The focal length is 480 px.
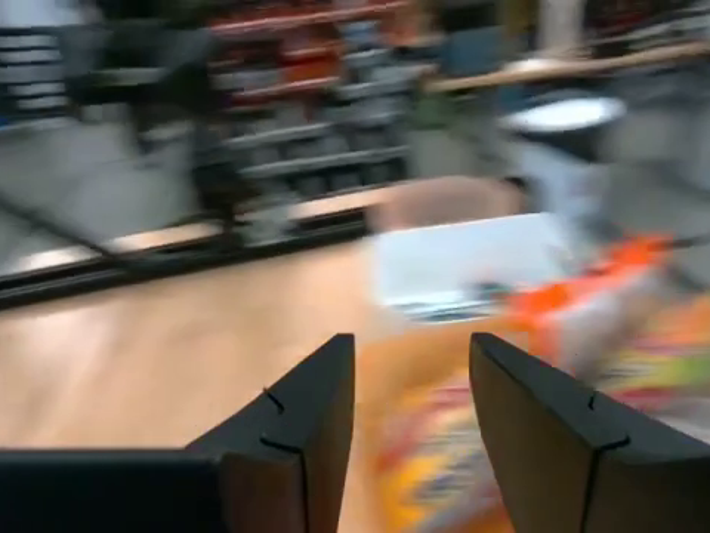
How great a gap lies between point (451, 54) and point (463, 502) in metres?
2.111

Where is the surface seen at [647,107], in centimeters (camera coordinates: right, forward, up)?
(217.4, 346.5, 118.2)

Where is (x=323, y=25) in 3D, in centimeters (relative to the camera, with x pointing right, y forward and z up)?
(-13.5, 205.0, 103.6)

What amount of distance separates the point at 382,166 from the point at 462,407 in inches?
83.00

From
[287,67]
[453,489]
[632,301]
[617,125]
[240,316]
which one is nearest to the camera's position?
[453,489]

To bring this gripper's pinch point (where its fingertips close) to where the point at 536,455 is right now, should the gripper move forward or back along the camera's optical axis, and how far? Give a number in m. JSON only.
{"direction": "back", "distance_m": 0.036}

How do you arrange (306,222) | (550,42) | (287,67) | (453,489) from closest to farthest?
(453,489), (306,222), (287,67), (550,42)

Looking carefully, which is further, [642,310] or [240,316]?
[240,316]

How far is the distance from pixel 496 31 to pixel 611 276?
2074 mm

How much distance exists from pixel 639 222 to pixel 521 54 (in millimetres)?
1037

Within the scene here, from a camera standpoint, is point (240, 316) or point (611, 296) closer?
point (611, 296)

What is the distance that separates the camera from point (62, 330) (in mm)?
592

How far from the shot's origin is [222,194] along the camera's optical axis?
63.1 centimetres

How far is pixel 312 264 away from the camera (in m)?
0.653

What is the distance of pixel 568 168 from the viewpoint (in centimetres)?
198.0

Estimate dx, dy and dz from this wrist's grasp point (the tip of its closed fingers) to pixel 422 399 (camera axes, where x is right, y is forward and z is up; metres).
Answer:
(0.034, 0.222, -0.074)

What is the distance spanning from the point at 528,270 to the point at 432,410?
0.242 m

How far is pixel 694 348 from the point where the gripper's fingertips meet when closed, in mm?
238

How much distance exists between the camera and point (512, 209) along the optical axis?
637 millimetres

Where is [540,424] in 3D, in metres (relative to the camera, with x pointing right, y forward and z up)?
(0.028, 0.070, -0.024)

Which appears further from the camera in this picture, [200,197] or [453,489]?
[200,197]

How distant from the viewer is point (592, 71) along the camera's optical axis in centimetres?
211.5

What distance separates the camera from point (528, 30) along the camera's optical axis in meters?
2.392

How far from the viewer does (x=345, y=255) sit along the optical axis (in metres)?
0.666

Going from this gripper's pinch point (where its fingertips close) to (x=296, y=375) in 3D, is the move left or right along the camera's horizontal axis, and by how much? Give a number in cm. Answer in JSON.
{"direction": "left", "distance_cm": 2.3}

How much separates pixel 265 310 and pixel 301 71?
1.806 meters

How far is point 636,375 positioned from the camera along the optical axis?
26.5 centimetres
